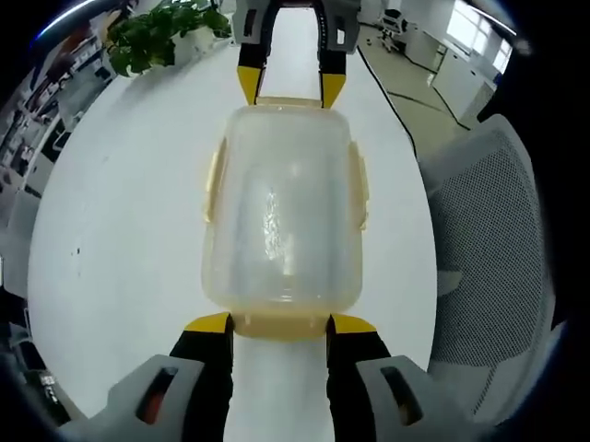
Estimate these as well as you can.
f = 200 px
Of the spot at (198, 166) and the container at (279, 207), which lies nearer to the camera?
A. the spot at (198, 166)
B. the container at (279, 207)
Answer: B.
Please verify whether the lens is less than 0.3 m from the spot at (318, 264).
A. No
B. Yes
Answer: B.
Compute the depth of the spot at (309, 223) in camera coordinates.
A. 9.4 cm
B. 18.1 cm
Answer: B.
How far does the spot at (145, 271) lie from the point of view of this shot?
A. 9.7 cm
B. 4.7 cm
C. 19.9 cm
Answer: C.
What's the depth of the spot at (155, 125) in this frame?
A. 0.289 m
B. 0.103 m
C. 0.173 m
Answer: A.
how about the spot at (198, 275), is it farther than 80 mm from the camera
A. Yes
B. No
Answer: A.
